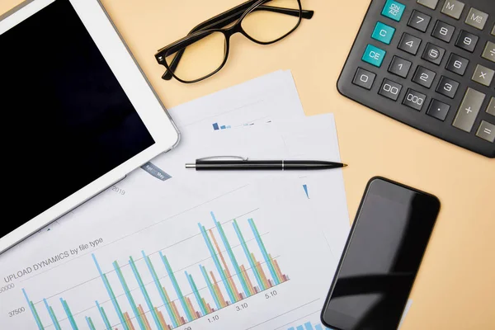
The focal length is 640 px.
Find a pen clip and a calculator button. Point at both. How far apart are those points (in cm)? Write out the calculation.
Pen clip: pixel (223, 157), depth ≈ 54.5 cm
Calculator button: pixel (469, 110), depth ≈ 52.1 cm
Offset in the image plane ≈ 20.5 cm
Depth offset = 54.5 − 52.1 = 2.4 cm
Distance = √(offset in the image plane² + depth offset²) = √(20.5² + 2.4²) = 20.6 cm
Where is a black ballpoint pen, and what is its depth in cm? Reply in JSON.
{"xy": [258, 165], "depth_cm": 54.0}
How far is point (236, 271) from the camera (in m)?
0.549
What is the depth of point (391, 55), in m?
0.524
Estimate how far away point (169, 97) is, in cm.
54.9
